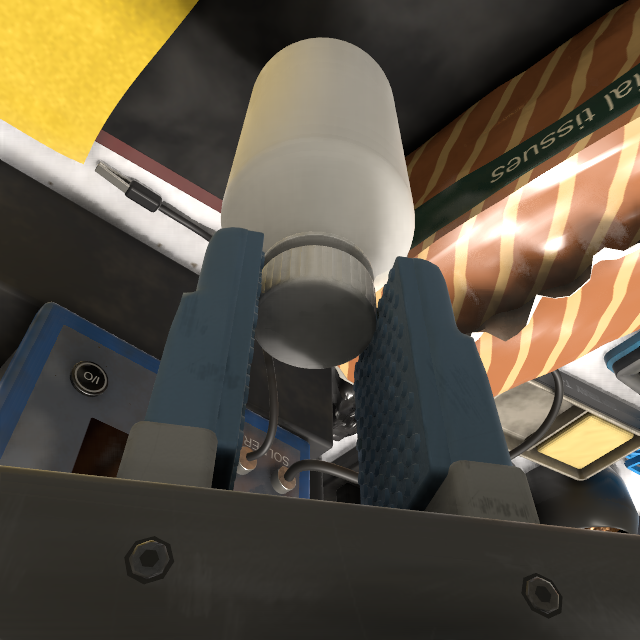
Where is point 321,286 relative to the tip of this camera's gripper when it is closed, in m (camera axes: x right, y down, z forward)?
(0.002, -0.004, -0.013)

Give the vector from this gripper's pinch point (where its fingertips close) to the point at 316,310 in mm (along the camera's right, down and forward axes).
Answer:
(1, 0, -9)

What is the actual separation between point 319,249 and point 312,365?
0.028 metres

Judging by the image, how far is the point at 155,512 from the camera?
0.062 meters

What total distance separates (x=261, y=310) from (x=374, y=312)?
0.024m

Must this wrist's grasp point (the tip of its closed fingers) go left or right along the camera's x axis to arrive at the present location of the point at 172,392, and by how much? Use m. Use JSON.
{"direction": "left", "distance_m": 0.020}

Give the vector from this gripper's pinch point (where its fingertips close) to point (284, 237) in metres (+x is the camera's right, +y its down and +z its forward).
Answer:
(-0.007, -0.017, 0.004)

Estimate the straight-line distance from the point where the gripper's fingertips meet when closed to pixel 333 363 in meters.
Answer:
0.014

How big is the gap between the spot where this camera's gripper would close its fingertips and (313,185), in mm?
29

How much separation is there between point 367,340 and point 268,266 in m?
0.027

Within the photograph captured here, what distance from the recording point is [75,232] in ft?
0.952

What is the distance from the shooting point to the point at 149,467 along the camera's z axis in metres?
0.072

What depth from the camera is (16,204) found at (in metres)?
0.275

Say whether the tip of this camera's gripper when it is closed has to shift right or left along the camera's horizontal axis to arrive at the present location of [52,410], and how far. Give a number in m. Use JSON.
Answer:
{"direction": "left", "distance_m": 0.100}

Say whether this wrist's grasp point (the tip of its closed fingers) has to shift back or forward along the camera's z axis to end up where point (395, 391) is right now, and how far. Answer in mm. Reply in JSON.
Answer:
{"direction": "back", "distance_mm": 25}

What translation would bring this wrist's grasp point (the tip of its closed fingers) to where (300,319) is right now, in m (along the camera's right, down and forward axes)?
(-0.003, 0.002, -0.007)

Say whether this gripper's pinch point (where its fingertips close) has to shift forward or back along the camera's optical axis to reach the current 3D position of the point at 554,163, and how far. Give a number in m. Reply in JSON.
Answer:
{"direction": "forward", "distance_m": 0.070}

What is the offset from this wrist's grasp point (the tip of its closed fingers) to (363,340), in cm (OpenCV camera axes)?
(1.1, 0.7, -0.3)

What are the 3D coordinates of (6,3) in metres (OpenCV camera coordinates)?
(-0.126, -0.128, 0.232)

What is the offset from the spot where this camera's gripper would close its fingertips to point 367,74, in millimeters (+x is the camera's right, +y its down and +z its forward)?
(16, -74, 47)
